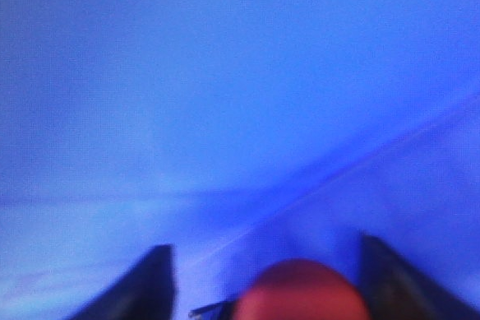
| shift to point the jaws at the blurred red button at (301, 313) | right: 8 millimeters; down: 1 millimeter |
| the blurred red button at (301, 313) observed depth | 102 millimeters |
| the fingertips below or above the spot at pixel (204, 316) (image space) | above |
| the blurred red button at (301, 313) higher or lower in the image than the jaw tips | lower |
